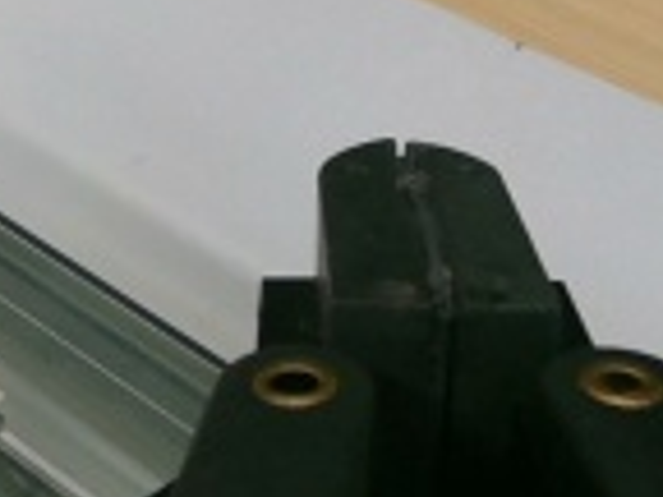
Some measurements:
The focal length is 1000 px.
The distance from the camera to the point at (154, 11) is 14.0 inches.
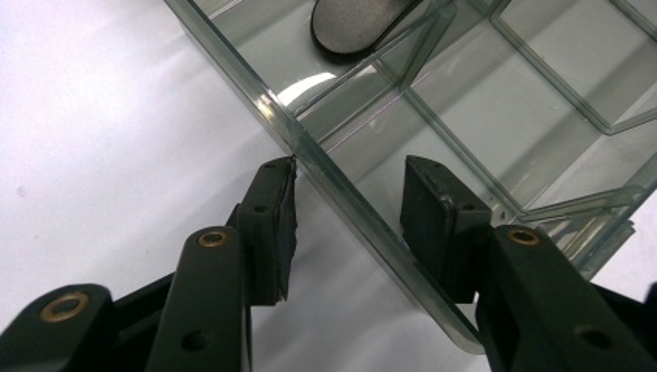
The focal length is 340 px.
The distance from the camera to the point at (581, 117) is 4.9 inches.
